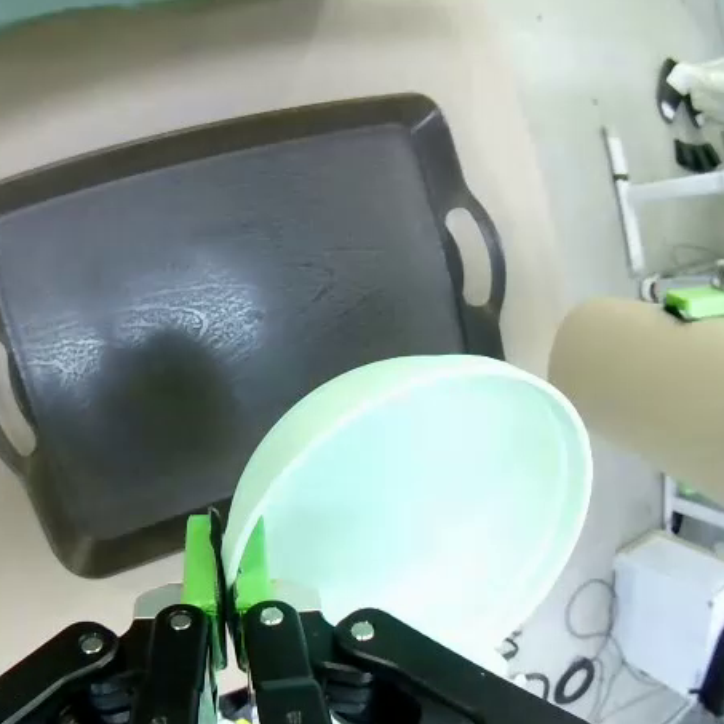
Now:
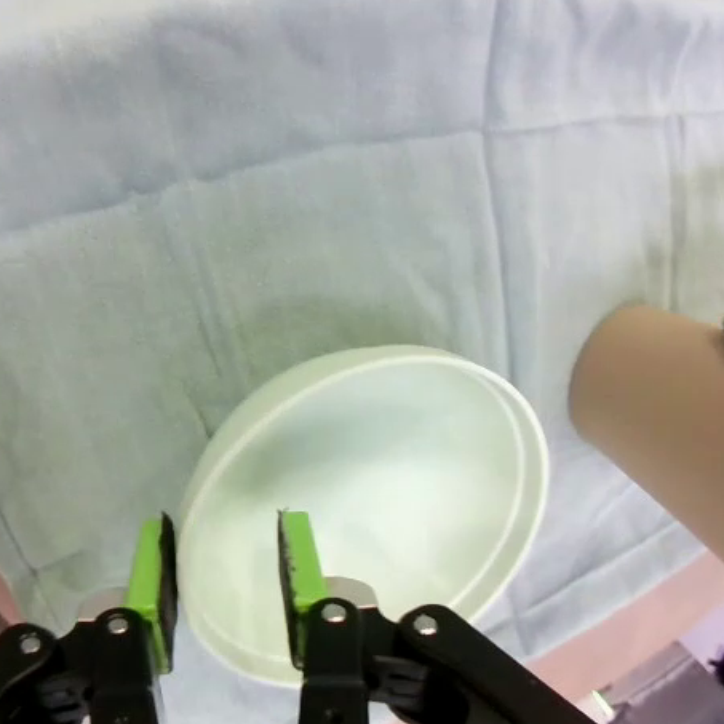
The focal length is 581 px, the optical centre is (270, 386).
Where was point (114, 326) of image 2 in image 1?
[61, 289]
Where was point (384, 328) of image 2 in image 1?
[182, 287]
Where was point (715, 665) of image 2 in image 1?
[696, 694]
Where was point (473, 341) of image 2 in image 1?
[232, 292]
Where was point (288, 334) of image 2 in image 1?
[136, 290]
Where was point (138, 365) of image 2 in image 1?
[71, 306]
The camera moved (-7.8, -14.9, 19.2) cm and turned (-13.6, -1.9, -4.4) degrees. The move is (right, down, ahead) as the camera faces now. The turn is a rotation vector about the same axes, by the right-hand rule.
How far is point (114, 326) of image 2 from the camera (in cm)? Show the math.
In image 1: (61, 289)
Lens distortion: too large to triangulate
Estimated depth ≈ 16.9 cm
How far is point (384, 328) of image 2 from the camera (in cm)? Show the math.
In image 1: (182, 287)
Lens distortion: small
Without the rotation = (182, 287) rotated by (13.6, 1.9, 4.4) degrees = (210, 131)
Disparity in y = 131 − 328 = -197 px
Pixels from centre = 131 − 386 = -255 px
Depth = (focal length × move down − pixels from centre × move ahead) / disparity = (581 × (-14.9) − (-255) × 19.2) / (-197) = (-8656.9 − (-4896)) / (-197) = -3760.9 / (-197) = 19.1 cm
